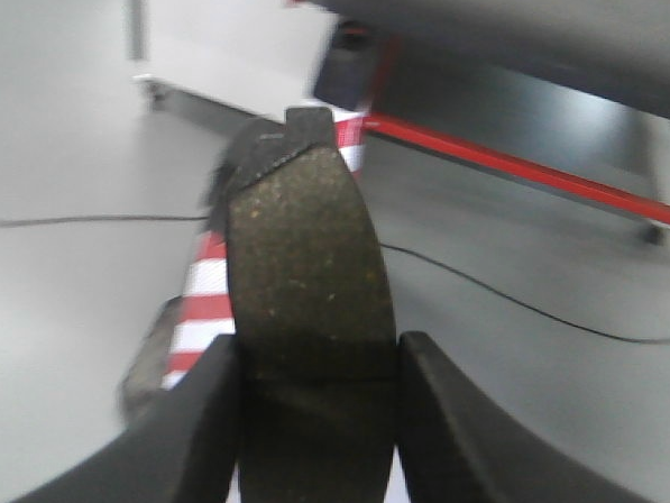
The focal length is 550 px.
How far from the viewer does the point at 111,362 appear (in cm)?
119.2

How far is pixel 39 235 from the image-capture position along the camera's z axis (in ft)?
4.515

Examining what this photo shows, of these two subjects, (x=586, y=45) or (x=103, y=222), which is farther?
(x=103, y=222)

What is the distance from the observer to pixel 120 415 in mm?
1122

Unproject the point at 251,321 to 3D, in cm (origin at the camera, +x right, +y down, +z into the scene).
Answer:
(-1.8, 1.5, 12.2)

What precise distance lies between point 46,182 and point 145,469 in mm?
1623

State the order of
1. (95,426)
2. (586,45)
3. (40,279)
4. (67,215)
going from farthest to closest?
(67,215) > (40,279) > (95,426) > (586,45)

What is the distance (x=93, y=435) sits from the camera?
3.568 ft

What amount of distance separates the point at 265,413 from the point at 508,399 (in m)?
1.313

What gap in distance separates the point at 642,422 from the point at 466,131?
3.490 ft

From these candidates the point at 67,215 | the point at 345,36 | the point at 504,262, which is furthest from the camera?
the point at 504,262

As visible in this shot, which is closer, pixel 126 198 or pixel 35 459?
pixel 35 459

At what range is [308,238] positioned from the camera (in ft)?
0.406

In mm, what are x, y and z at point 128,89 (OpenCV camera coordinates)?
(-689, -541, 1820)

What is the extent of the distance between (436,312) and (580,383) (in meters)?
0.382

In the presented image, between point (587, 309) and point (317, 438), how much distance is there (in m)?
1.601

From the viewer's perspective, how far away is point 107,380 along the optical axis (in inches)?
45.90

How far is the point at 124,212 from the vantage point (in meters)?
1.473

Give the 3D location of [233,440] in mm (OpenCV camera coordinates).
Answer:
(-21, 40, 118)

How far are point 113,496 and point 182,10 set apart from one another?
166.7 centimetres

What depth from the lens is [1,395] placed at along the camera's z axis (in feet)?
3.622

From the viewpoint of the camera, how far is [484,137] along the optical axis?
6.444 ft

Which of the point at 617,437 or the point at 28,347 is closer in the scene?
the point at 28,347
